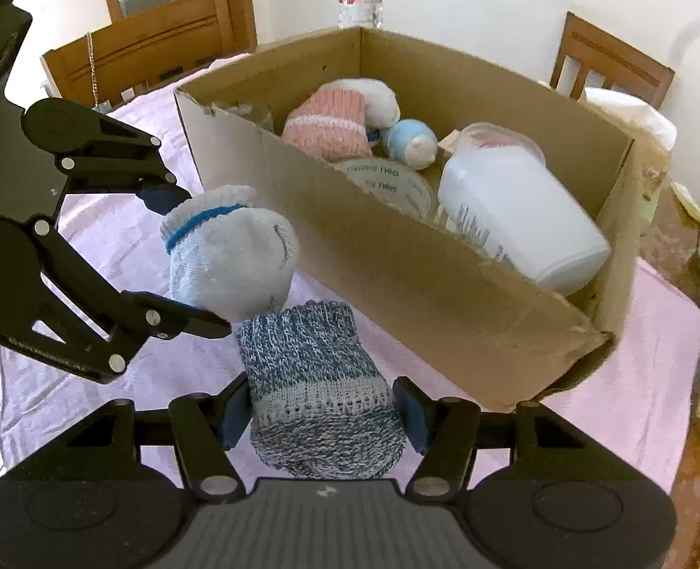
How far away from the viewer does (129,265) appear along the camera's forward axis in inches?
9.65

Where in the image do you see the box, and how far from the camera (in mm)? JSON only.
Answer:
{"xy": [387, 266], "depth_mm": 162}

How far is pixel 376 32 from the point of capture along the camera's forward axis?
29.7cm

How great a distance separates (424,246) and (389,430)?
0.069 meters

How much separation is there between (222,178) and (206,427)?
0.199 meters

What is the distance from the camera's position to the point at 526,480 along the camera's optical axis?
0.174 ft

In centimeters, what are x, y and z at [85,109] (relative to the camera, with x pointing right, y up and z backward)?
(-13.8, 9.6, -13.5)

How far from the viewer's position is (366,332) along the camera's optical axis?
0.218m

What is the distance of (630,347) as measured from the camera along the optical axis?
21.5 centimetres

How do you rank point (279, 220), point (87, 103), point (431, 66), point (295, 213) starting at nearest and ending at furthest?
1. point (279, 220)
2. point (295, 213)
3. point (431, 66)
4. point (87, 103)

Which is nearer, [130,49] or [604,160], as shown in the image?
[604,160]

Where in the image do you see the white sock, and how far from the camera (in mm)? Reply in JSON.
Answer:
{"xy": [228, 257], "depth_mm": 151}

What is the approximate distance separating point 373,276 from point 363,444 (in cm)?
8.9

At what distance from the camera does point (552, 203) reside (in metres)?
0.157

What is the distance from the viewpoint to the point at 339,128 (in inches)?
9.75

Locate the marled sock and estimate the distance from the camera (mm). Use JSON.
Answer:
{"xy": [315, 387], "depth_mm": 110}

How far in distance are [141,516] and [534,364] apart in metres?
0.146

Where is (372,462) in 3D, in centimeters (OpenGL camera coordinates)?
(0.8, -5.7, -10.5)

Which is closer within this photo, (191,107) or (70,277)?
(70,277)

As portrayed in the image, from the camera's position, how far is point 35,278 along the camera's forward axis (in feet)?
0.301
